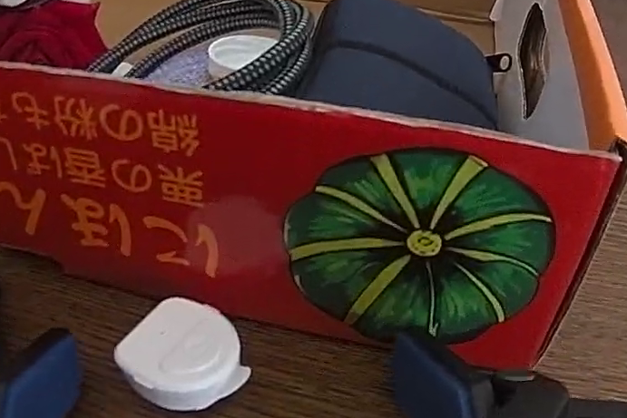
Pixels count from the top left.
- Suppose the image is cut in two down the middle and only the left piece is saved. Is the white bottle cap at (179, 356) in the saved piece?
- Yes.
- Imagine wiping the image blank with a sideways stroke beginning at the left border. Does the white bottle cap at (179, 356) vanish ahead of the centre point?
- Yes.
